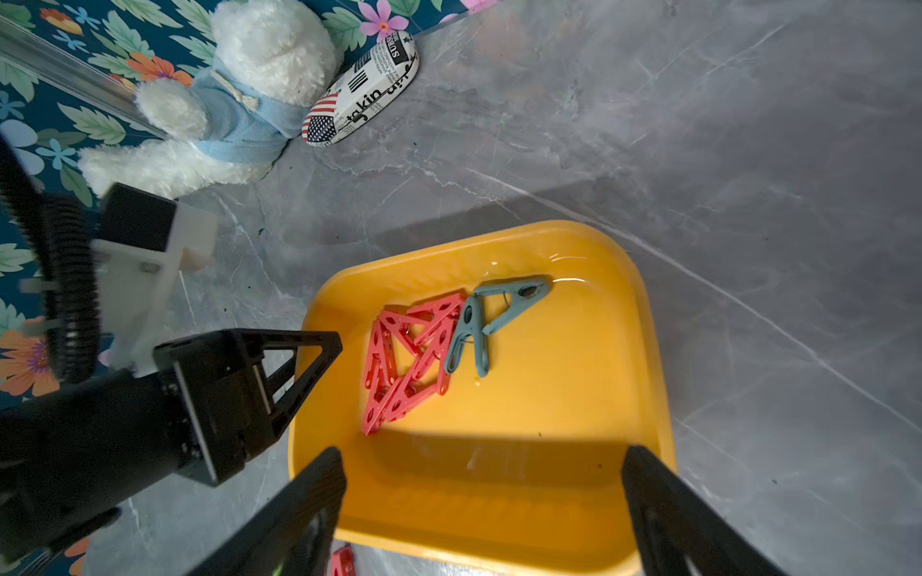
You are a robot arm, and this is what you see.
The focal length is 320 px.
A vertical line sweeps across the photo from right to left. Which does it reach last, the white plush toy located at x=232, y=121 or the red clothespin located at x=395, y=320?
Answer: the white plush toy
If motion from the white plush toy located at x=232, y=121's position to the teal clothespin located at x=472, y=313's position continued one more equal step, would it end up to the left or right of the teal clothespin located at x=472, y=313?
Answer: right
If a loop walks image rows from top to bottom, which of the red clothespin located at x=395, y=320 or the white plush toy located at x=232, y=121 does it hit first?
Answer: the white plush toy
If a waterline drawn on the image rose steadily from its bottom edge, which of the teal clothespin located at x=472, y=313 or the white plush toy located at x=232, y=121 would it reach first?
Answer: the teal clothespin
